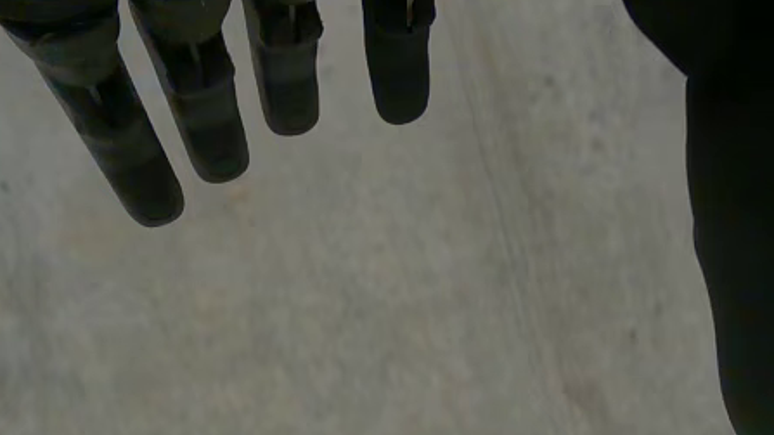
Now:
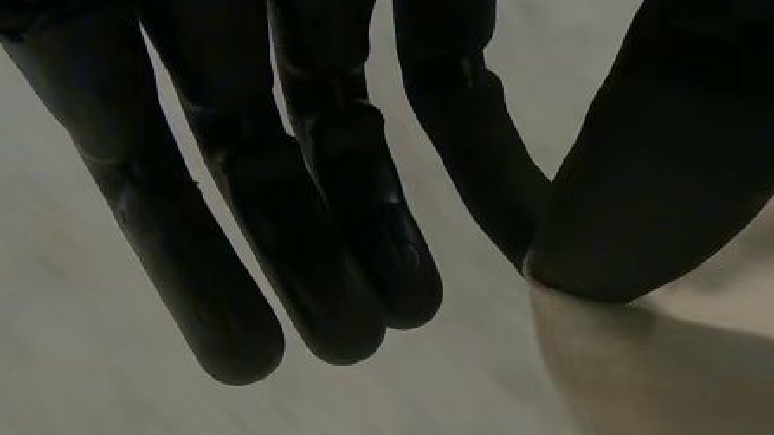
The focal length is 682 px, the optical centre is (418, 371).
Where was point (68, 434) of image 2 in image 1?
[198, 340]
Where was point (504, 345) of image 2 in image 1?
[573, 356]
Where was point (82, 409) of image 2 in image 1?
[214, 323]
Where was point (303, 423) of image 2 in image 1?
[391, 380]
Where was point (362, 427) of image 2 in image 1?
[439, 395]
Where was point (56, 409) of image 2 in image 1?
[193, 317]
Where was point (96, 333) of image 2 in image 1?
[242, 262]
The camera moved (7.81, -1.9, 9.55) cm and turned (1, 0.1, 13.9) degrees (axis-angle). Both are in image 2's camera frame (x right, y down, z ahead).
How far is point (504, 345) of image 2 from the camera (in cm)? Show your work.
Same point in image 1: (573, 356)
Lens distortion: small
Without the rotation = (573, 356) rotated by (-1, -0.1, -13.9) degrees = (565, 331)
Shift in x = 565 - 504 = 61 px
Pixels from centre = 565 - 418 = 147 px
Depth = (focal length * move right - pixels from centre * move ahead) / shift = (682 * 7.81 - 147 * 9.55) / 61 = (5326.42 - 1403.85) / 61 = 3922.57 / 61 = 64.3 cm
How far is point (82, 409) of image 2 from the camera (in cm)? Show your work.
Same point in image 1: (214, 323)
Lens distortion: small
Without the rotation = (214, 323) rotated by (-1, -0.1, -13.9) degrees = (209, 385)
Shift in x = 209 - 82 = 127 px
Pixels from centre = 209 - 418 = -209 px
Depth = (focal length * move right - pixels from centre * move ahead) / shift = (682 * 7.81 - (-209) * 9.55) / 127 = (5326.42 - (-1995.95)) / 127 = 7322.37 / 127 = 57.7 cm
